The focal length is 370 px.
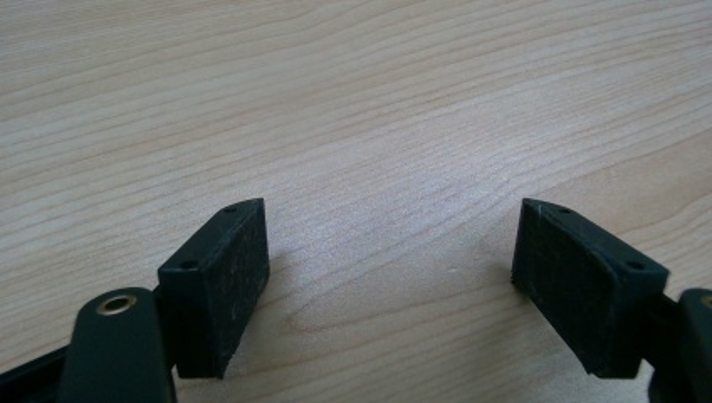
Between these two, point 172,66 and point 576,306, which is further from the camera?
point 172,66

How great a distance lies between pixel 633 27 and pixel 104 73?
22.9cm

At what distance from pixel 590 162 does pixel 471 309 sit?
0.071 meters

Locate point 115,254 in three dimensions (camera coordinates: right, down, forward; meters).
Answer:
(-0.073, 0.016, 0.110)

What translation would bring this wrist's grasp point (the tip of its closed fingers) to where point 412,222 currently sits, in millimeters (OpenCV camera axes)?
(8, -1, 2)

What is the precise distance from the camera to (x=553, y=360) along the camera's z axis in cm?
9.6

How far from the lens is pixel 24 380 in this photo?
0.057 m

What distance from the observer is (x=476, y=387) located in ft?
0.306

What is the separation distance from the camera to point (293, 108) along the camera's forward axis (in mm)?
138

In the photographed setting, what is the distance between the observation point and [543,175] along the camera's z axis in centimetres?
12.4

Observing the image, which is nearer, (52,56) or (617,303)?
(617,303)

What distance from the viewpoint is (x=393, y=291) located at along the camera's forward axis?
0.345 ft

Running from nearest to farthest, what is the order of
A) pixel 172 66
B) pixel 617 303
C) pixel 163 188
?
pixel 617 303 < pixel 163 188 < pixel 172 66

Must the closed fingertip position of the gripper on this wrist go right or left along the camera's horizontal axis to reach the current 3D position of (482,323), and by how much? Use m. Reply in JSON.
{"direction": "right", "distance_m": 0.026}

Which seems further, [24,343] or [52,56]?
[52,56]

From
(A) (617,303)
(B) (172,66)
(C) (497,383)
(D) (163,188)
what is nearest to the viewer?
(A) (617,303)

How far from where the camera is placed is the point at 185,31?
6.29 inches

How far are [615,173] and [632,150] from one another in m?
0.014

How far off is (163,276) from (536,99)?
0.140 m

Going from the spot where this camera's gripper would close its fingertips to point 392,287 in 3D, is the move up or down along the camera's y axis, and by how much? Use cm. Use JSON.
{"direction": "down", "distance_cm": 1.7}

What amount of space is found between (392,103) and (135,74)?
10.5 cm

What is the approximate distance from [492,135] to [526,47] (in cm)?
5.3

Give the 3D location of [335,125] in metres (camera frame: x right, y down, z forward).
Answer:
(-0.008, -0.028, 0.135)

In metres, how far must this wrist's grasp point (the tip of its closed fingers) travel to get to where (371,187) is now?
0.015

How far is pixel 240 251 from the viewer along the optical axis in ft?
0.252

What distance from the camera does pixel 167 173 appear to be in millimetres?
124

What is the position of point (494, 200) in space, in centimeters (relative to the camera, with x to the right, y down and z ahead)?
(4.5, 0.0, 11.9)
